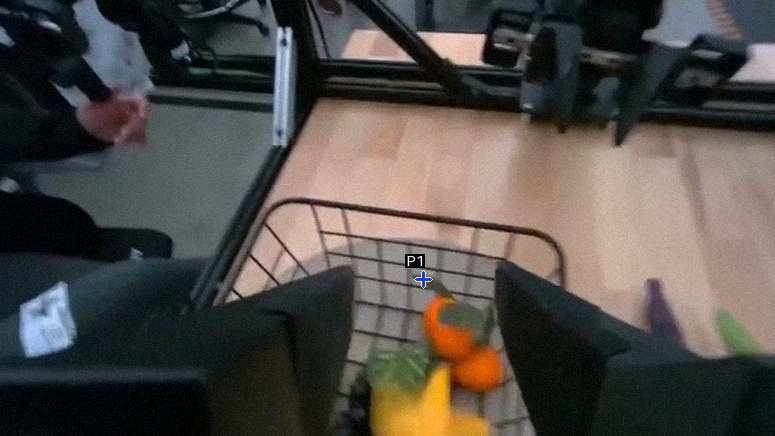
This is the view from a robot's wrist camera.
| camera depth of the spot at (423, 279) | 391 millimetres. |
